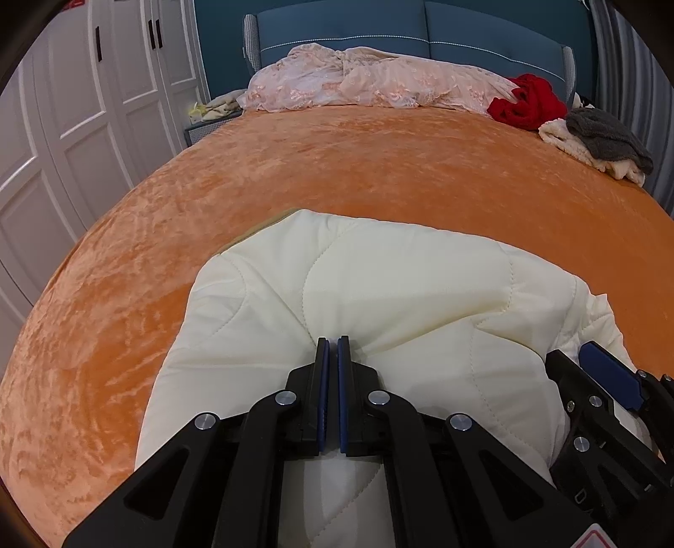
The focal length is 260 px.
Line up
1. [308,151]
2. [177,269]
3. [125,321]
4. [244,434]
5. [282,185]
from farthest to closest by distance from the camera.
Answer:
1. [308,151]
2. [282,185]
3. [177,269]
4. [125,321]
5. [244,434]

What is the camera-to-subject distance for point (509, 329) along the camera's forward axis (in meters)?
0.10

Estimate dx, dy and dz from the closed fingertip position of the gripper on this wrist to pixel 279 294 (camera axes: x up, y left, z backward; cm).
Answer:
(2.9, 3.0, -0.1)

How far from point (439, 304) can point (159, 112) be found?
1.60 m

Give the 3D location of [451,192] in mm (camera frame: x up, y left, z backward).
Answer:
(105, -132, -272)

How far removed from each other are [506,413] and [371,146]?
16.90 inches

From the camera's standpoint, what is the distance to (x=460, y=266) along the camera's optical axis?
4.48 inches

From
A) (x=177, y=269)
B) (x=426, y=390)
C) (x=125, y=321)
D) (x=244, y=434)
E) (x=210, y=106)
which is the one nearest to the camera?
(x=244, y=434)

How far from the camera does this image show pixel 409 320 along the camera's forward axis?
114 millimetres

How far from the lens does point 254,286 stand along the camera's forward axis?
13.4cm

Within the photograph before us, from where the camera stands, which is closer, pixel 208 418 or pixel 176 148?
pixel 208 418

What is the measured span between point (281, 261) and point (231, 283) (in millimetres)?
31

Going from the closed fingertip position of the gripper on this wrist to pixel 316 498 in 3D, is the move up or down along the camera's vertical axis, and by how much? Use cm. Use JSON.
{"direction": "down", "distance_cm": 3.1}

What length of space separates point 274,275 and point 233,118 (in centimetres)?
141.9

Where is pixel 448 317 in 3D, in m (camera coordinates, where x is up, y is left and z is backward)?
(-0.015, -0.049, -0.109)

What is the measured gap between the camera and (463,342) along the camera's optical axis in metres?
0.10

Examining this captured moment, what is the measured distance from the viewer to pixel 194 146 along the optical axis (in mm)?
577

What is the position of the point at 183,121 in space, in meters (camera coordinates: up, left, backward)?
(0.975, 0.938, -1.139)

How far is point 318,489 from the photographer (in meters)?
0.06

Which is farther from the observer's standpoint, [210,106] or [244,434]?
[210,106]

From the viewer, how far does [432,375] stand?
0.299 feet

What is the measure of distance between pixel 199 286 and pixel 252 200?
0.599ft

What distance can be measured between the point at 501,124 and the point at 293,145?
27.76 inches

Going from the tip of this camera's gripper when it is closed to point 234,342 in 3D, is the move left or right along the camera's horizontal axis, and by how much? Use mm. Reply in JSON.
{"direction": "left", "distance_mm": 48}

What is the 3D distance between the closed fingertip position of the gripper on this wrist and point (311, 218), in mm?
77

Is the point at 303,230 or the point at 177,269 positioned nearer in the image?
the point at 303,230

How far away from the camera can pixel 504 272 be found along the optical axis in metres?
0.11
